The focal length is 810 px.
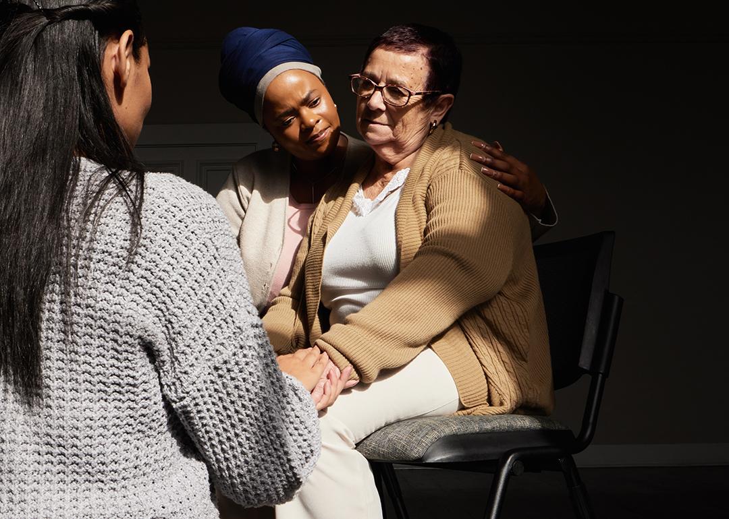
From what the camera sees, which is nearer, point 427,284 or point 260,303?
point 427,284

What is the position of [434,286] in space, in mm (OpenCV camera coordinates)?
(124, 47, 1438)

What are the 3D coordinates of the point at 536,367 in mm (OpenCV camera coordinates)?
(329, 208, 1553)

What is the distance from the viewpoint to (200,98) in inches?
185

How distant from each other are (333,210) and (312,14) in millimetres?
3262

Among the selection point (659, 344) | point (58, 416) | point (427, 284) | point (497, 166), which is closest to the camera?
point (58, 416)

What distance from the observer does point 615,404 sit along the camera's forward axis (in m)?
4.67

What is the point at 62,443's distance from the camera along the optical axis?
33.6 inches

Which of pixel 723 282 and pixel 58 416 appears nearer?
pixel 58 416

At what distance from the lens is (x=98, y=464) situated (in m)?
0.86

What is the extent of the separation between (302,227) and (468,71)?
3120 millimetres

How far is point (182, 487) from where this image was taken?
2.95 feet

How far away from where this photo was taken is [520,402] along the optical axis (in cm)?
154

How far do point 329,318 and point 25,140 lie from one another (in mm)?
944

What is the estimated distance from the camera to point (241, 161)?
6.85ft

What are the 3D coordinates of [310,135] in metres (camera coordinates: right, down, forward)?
(-0.13, -0.29, 1.90)

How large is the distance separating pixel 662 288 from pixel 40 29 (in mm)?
4413

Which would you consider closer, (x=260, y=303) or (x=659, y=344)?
(x=260, y=303)

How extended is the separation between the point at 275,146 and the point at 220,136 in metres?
2.74

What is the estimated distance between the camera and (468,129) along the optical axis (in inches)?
188

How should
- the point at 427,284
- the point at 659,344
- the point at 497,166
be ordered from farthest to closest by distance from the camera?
the point at 659,344
the point at 497,166
the point at 427,284

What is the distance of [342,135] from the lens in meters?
2.07

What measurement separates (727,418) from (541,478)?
1256 mm
